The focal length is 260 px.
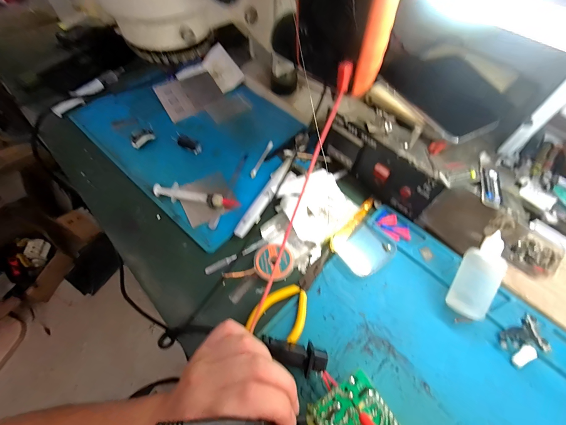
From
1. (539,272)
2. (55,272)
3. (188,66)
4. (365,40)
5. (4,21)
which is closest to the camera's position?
(365,40)

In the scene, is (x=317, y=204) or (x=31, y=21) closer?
(x=317, y=204)

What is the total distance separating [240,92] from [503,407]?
521mm

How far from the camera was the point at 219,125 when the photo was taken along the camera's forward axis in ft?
1.39

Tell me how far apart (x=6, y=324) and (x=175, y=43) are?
119.0cm

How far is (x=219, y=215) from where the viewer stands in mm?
337

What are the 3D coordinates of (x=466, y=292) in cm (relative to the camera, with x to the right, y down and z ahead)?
(18.8, 8.2, 27.0)

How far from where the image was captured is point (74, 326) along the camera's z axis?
97.6 cm

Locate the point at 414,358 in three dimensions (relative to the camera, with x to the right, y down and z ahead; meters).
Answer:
(0.130, 0.144, 0.262)

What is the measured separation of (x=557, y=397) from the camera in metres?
0.24

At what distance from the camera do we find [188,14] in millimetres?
232

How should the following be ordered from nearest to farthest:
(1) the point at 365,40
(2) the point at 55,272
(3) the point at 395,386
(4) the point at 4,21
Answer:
(1) the point at 365,40 < (3) the point at 395,386 < (4) the point at 4,21 < (2) the point at 55,272

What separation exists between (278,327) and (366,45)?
270 mm

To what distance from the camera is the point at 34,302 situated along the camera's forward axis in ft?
3.10

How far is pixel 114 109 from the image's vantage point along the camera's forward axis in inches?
16.82

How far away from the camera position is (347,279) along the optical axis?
0.30m

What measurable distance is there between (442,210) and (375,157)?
9.7 cm

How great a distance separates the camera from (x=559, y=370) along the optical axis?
25.3cm

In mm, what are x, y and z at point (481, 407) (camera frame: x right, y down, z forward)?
(182, 179, 242)

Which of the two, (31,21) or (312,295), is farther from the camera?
(31,21)

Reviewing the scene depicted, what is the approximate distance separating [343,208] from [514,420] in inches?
9.98

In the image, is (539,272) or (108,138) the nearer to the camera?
(539,272)

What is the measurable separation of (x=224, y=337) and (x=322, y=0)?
28.8 centimetres
